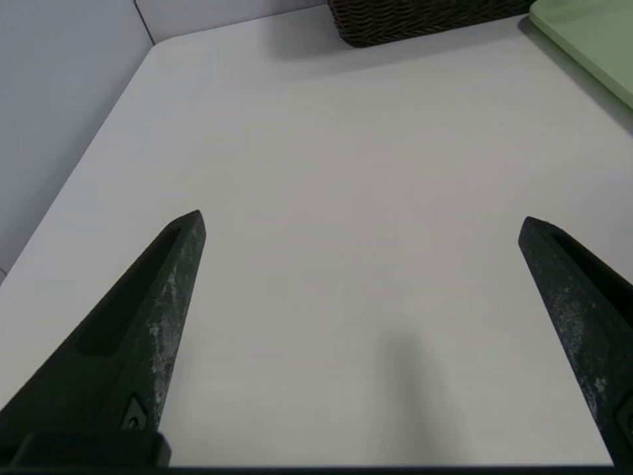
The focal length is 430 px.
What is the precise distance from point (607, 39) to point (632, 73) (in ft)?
0.198

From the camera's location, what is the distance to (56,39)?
1.304ft

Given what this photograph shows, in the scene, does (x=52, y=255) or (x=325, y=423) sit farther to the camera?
(x=52, y=255)

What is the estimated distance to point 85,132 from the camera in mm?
423

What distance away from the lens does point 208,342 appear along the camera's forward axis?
217mm

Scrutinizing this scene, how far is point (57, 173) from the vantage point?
0.378 m

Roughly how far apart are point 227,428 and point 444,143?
0.223 metres

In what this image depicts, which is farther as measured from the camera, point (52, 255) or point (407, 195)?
point (52, 255)

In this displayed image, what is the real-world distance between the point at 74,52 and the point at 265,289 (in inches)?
13.82

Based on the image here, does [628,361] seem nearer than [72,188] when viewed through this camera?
Yes

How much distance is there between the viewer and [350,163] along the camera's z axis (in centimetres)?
29.9

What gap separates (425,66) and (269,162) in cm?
17.4

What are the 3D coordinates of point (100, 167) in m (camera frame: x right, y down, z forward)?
(-0.187, -0.061, 0.372)

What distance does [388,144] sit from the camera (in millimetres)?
306

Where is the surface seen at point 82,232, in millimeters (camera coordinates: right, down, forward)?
(-168, -4, 309)

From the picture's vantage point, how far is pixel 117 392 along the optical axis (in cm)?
7.0

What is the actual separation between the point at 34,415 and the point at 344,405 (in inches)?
5.27

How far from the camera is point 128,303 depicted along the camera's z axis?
0.087 meters

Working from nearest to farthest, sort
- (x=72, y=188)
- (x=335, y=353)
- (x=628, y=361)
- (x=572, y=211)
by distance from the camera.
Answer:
1. (x=628, y=361)
2. (x=335, y=353)
3. (x=572, y=211)
4. (x=72, y=188)

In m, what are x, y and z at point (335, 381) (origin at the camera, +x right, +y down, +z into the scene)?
(0.009, 0.064, 0.187)

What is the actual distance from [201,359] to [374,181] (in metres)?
0.152

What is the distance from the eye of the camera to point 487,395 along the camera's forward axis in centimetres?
16.8

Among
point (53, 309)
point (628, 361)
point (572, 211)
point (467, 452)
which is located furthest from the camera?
point (53, 309)
